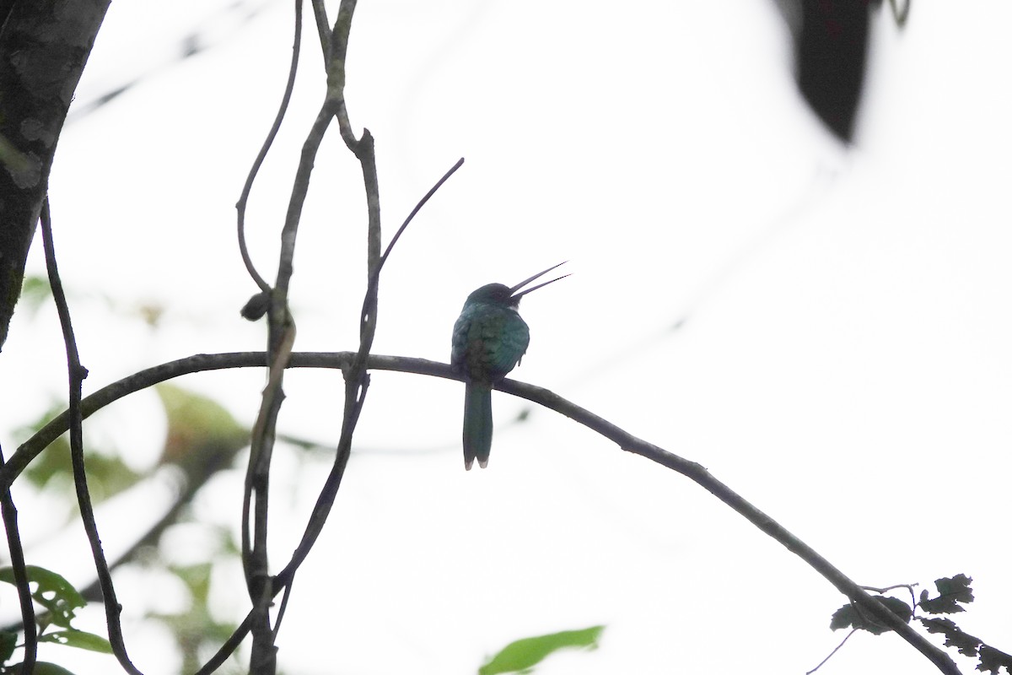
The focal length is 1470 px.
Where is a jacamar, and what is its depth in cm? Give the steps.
Position in the image: (489, 356)
Opposite edges: (465, 467), (503, 285)
Span in the image = sqrt((503 - 465)^2 + (467 - 285)^2) = 186 px
Real span: about 18.0 cm
Distance = focal length * real span / span in the image = 1470 * 18.0 / 186 = 142.3 cm
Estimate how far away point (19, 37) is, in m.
0.928
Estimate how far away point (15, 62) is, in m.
0.926
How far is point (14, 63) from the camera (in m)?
0.926
